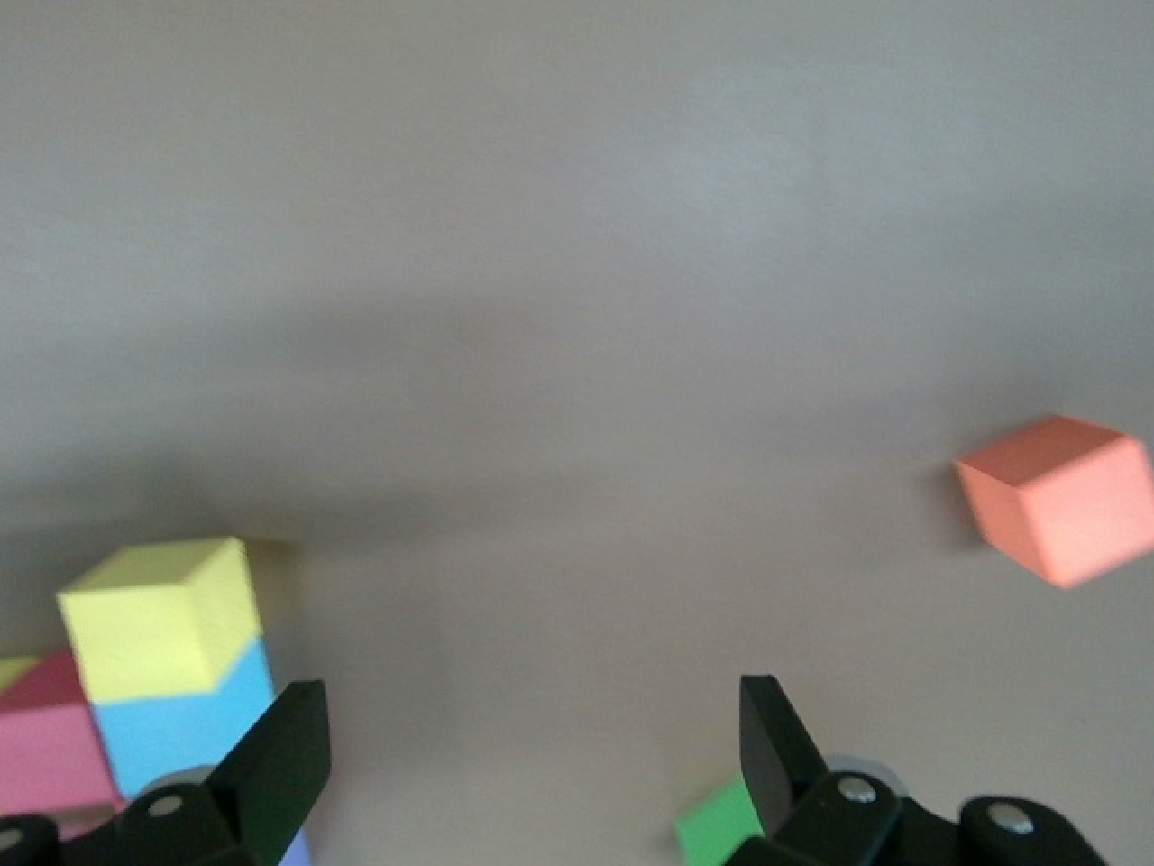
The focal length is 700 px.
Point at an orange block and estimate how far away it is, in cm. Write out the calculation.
Position in the image: (1061, 497)
Edge pixels: (1033, 423), (1099, 574)
Size in pixels = sqrt((1099 - 1033)**2 + (574 - 423)**2) = 165 px
Actual size ~ 8.6 cm
Distance = focal length * actual size / size in pixels = 700 * 8.6 / 165 = 36.5 cm
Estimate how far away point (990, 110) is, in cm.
35.5
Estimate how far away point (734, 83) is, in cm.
34.6
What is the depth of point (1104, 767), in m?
0.463
